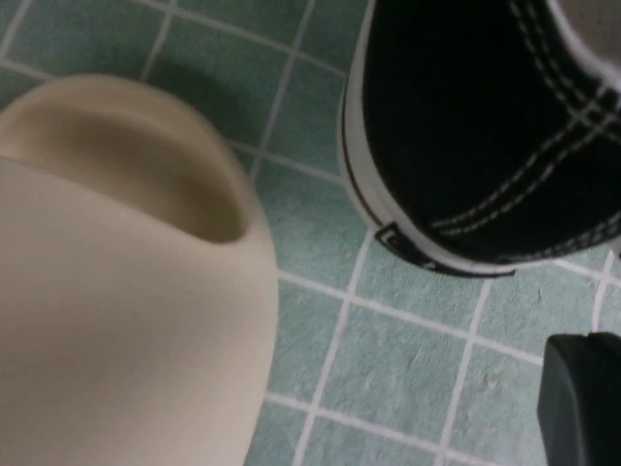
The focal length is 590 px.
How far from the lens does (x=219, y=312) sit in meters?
0.164

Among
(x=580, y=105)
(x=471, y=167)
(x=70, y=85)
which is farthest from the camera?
(x=70, y=85)

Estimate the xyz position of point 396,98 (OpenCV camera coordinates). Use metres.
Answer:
(0.015, -0.024, 0.104)

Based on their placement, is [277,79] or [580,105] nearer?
[580,105]

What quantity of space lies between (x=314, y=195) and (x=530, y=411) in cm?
11.3

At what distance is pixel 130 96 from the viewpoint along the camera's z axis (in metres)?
0.192

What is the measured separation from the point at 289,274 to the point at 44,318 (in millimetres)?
89

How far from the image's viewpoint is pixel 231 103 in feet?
0.715

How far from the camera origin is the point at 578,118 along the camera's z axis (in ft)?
0.244

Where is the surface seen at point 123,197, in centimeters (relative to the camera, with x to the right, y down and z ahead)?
(-6.0, -1.1, 19.3)

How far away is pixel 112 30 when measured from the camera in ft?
0.713

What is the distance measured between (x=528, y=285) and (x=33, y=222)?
0.168m

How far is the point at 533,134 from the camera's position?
81 mm

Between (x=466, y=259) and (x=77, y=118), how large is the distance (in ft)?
0.442

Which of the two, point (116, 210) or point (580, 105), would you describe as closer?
point (580, 105)

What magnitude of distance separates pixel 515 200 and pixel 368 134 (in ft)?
0.118

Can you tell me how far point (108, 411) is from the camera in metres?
0.137

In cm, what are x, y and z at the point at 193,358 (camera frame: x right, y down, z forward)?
(-3.1, 3.3, 15.4)

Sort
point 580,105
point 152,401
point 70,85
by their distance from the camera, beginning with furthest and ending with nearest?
point 70,85 > point 152,401 > point 580,105

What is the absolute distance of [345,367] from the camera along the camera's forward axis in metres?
0.206

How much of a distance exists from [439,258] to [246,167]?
0.347 ft

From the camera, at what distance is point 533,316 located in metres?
0.217

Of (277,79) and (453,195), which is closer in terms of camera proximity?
(453,195)
